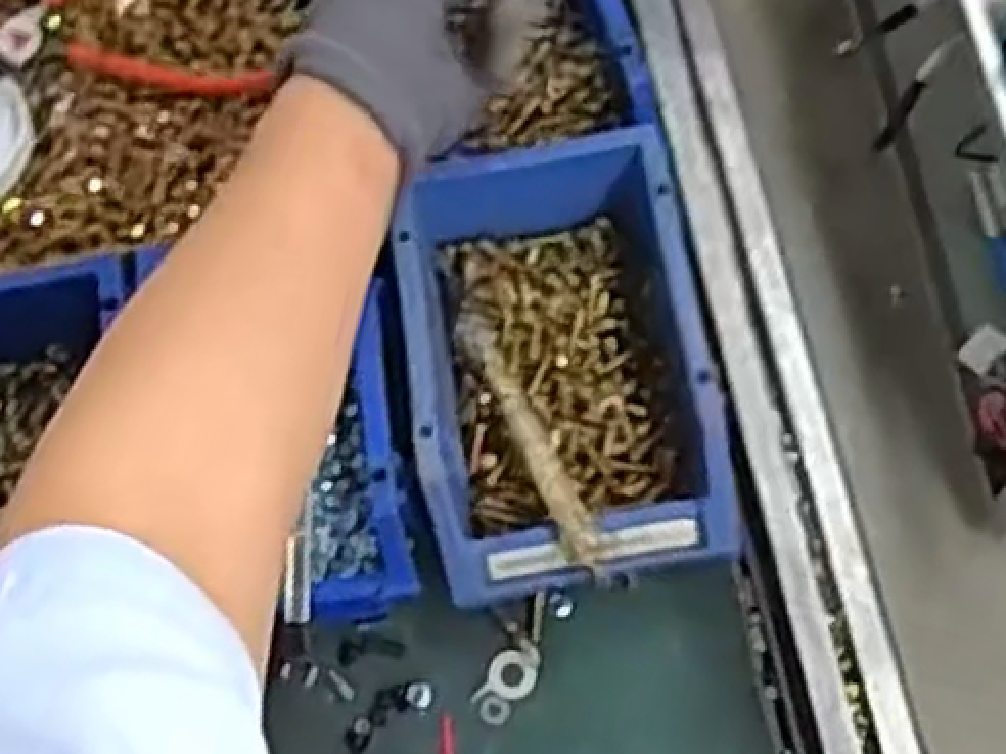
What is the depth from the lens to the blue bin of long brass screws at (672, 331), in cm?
63.2
